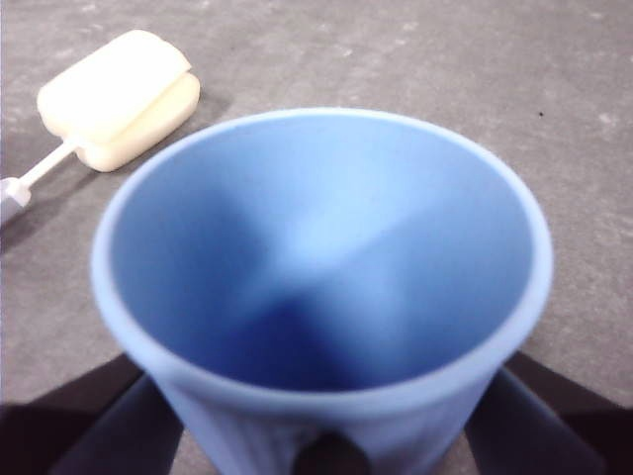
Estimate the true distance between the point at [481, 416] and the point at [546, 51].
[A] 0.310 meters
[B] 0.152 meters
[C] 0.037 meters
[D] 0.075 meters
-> A
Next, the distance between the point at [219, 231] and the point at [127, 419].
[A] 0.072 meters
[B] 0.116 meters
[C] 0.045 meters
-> C
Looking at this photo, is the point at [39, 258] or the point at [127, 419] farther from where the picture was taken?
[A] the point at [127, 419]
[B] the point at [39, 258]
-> B
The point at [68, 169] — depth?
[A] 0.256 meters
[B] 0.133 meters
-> A
